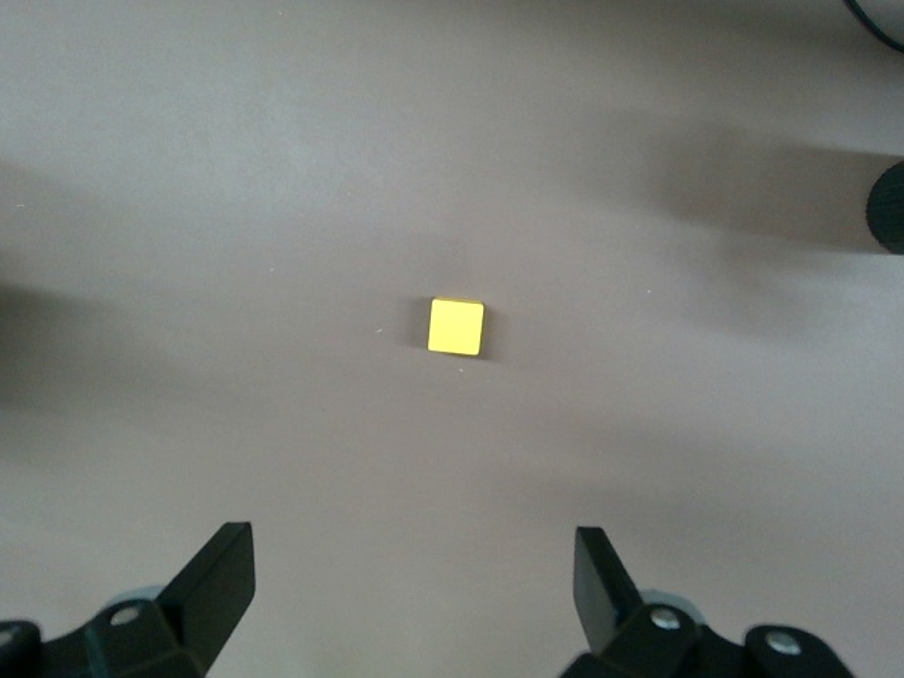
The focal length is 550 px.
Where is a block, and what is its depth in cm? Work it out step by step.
Location: (456, 325)
Edges: (428, 324), (482, 329)
Span in pixels = √((482 - 428)² + (329 - 324)²) = 54 px
Physical span ≈ 5.2 cm
Distance = focal length · physical span / span in pixels = 550 · 5.2 / 54 = 53.0 cm
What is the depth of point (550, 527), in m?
0.600
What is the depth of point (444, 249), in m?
0.565
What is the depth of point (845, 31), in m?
0.519
